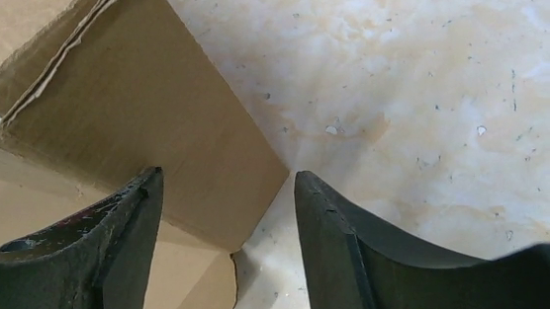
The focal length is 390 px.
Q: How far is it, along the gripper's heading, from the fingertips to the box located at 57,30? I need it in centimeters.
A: 0.6 cm
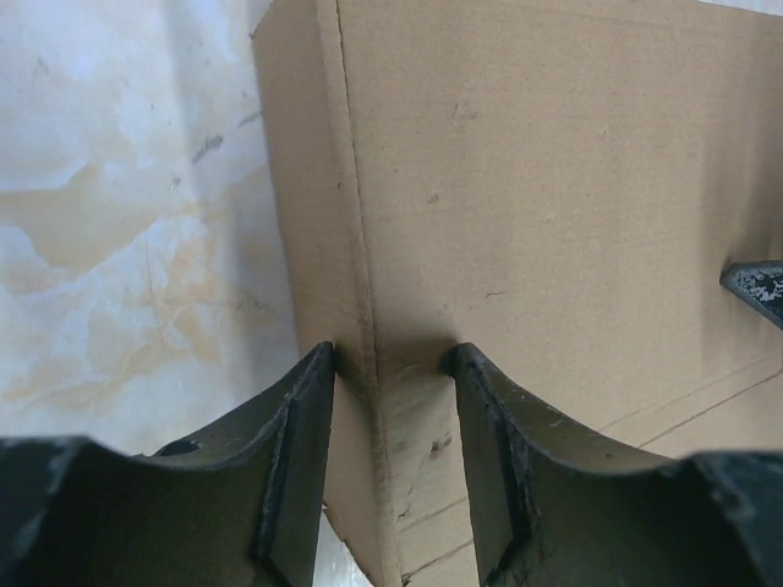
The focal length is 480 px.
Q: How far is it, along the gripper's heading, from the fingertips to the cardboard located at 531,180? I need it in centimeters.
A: 4.7 cm
